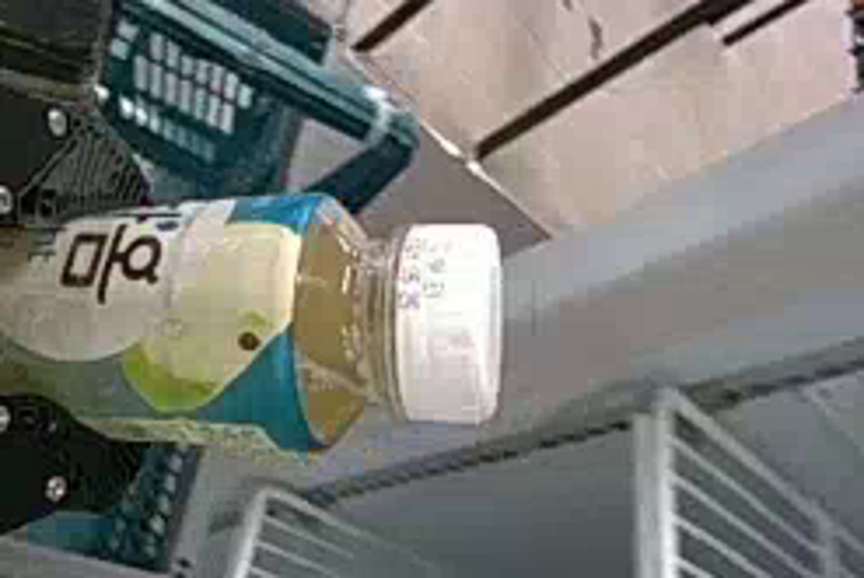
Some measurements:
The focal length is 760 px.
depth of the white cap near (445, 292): 14.2 cm
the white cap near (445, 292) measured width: 2.0 cm
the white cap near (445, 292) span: 3.8 cm
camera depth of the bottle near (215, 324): 13.7 cm
